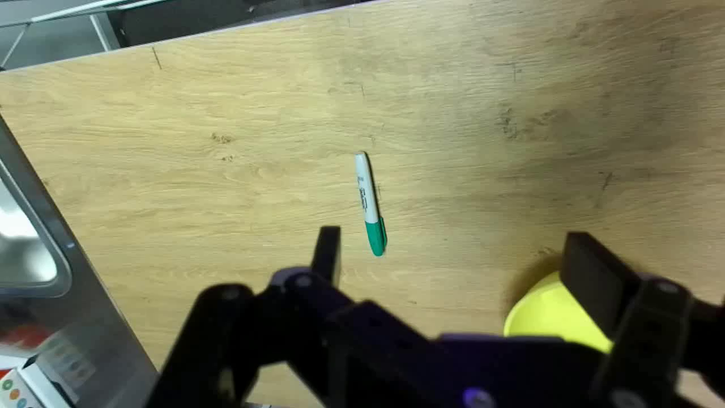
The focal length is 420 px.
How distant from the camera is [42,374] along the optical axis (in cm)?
98.6

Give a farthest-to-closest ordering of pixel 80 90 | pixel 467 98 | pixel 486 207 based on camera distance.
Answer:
pixel 80 90, pixel 486 207, pixel 467 98

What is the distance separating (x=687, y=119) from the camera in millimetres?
376

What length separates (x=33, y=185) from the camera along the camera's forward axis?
0.635 meters

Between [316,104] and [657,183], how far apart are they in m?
0.357

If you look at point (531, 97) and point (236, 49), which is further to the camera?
point (236, 49)

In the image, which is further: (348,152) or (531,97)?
(348,152)

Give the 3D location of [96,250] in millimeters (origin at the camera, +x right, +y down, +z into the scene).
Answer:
(-438, 73, 678)

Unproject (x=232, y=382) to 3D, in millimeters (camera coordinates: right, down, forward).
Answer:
(-29, 38, 89)

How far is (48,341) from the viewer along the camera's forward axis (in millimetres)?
1023

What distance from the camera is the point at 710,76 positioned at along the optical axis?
356 mm

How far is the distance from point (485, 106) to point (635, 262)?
24.6 centimetres

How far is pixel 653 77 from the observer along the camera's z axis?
0.367 m

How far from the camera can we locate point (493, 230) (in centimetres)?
48.4

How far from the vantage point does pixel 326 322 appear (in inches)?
3.75

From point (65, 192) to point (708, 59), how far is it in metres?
0.795

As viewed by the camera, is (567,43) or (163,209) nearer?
(567,43)

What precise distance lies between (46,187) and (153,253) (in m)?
0.183

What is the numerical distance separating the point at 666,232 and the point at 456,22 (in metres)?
0.307

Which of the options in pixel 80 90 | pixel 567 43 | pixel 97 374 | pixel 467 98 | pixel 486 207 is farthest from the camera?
pixel 97 374

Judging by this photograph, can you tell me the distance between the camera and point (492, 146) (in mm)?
432

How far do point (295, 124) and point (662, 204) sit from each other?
396mm

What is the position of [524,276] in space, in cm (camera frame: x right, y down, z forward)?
(19.4, 8.7, 50.6)
